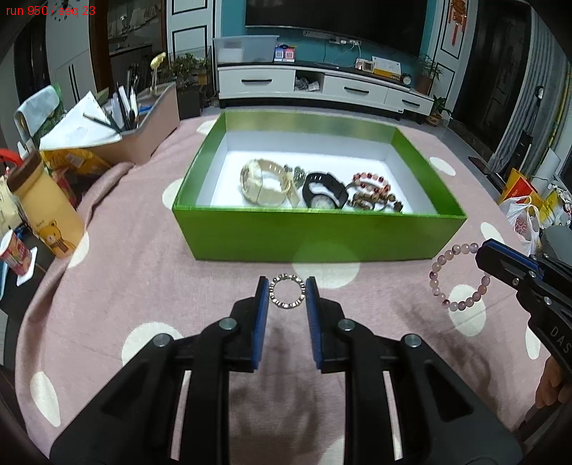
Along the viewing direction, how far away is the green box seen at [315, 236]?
17.9 centimeters
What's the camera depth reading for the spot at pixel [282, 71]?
138.6 centimeters
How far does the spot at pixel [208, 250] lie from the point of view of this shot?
19.4 centimeters
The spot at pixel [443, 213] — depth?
20.5 centimeters
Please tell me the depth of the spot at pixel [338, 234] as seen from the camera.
17.8 centimeters
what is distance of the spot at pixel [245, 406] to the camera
12.3 centimeters
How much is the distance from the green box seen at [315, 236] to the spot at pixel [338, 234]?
2.0 centimeters
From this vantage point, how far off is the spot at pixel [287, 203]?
26.3 centimeters
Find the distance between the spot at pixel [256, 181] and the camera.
23.5 centimeters
